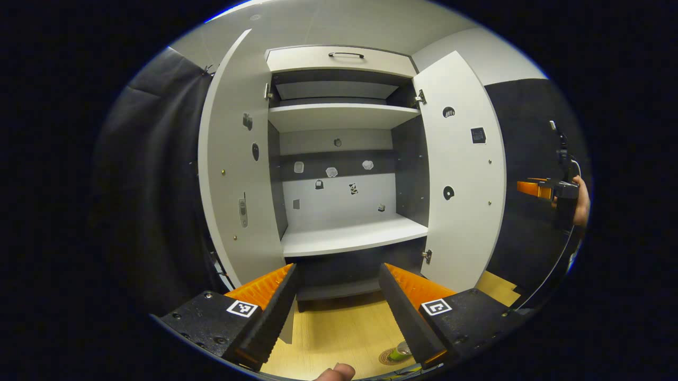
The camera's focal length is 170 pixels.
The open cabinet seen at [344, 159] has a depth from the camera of 68 centimetres.
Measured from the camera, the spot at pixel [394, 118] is 52 centimetres away.
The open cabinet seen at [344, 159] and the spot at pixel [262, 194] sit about 42 centimetres from each other.
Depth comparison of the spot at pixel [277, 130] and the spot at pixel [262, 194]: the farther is the spot at pixel [277, 130].
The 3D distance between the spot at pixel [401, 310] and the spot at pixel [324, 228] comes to 55 centimetres.
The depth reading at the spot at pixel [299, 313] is 47 centimetres.
